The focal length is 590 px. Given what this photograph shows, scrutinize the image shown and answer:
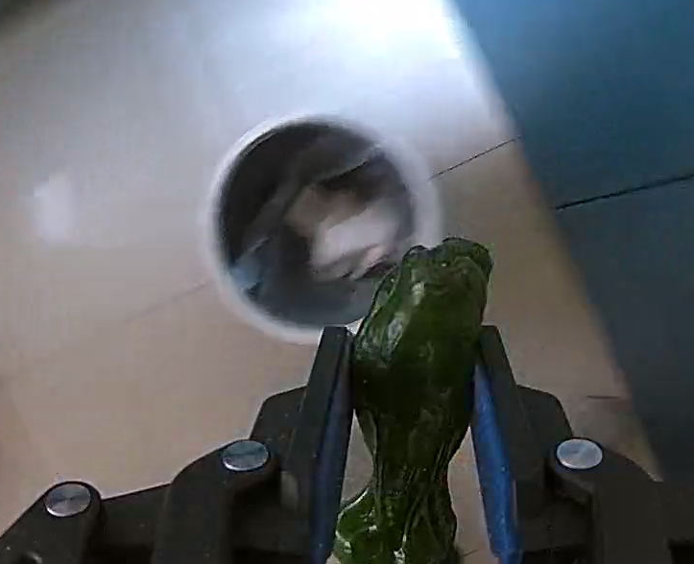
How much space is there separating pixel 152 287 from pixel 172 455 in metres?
0.27

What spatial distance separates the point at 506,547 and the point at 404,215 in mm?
597

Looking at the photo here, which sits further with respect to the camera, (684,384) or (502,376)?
(684,384)

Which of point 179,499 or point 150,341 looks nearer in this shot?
point 179,499

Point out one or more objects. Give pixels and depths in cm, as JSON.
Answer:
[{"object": "green wrapper", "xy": [415, 420], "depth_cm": 11.6}]

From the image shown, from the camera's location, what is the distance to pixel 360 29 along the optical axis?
34.40 inches

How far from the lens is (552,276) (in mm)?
877

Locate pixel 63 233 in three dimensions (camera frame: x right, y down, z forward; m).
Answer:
(-0.470, -0.065, 0.895)

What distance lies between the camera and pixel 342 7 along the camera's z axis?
2.864 ft

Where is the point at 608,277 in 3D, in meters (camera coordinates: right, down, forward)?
(0.305, 0.001, 0.646)

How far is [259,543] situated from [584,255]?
698 millimetres

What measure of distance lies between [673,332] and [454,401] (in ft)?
1.71

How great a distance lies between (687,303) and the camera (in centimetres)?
47.8

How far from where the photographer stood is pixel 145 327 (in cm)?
89.8

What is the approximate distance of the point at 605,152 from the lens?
0.51 meters

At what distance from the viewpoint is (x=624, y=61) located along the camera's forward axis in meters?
0.40

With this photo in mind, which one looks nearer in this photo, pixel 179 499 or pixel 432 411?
pixel 179 499

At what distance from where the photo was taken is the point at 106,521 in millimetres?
75
